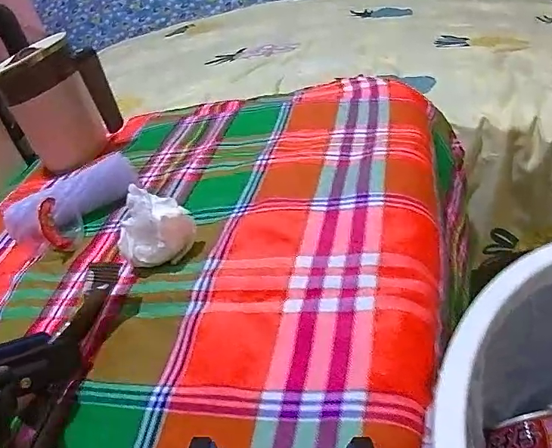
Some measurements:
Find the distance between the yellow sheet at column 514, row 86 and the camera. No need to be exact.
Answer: 56 cm
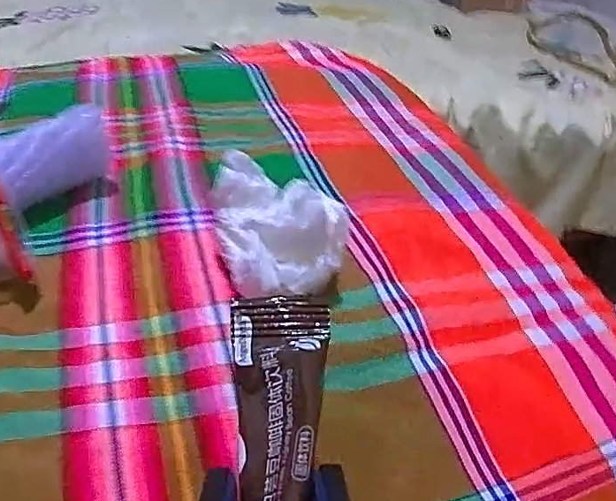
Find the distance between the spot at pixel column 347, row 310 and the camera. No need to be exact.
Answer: 18 cm
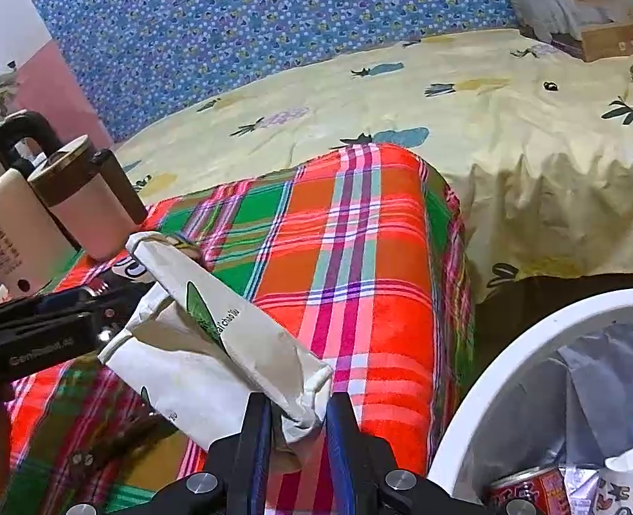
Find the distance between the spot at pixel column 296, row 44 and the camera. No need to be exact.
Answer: 123 cm
